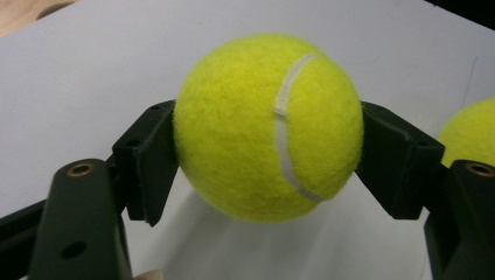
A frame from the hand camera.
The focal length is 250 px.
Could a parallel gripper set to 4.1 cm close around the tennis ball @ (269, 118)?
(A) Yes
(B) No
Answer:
B
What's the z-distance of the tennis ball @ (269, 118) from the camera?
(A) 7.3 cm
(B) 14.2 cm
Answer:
A
